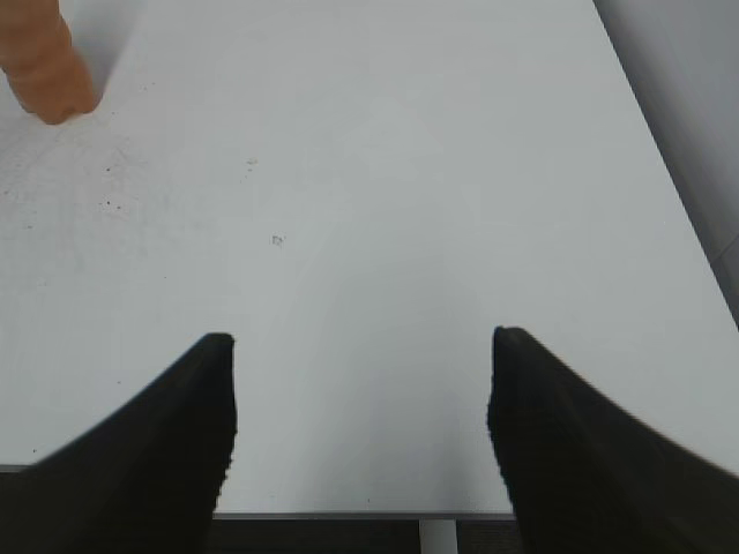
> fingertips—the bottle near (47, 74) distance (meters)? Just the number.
0.425
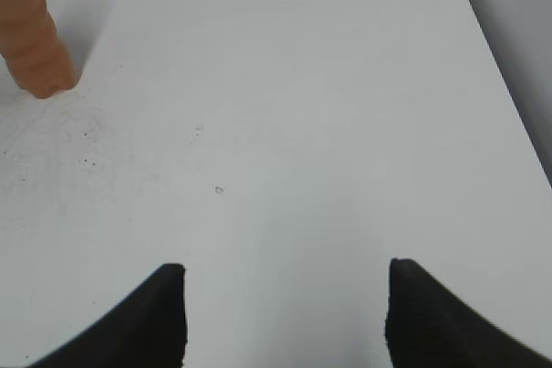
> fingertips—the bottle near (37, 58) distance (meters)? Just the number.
0.425
